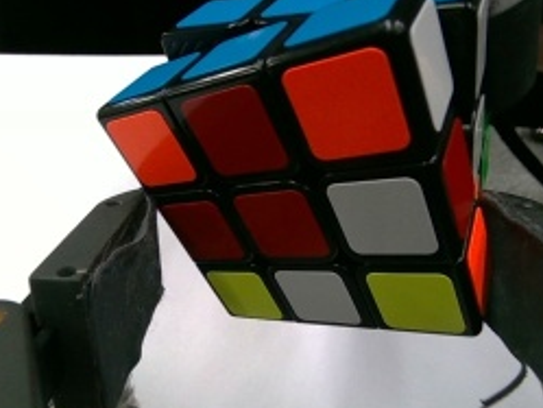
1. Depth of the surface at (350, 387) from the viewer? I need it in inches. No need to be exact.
7
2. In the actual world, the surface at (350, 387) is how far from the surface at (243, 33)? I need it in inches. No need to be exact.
6
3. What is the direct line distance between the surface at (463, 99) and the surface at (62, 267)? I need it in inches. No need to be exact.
3
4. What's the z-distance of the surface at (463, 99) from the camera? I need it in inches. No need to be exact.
3
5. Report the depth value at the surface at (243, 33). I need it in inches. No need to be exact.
3
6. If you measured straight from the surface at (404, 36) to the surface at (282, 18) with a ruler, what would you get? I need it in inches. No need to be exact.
1
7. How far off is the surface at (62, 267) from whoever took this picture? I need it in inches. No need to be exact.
3
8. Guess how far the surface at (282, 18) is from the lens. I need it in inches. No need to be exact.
3
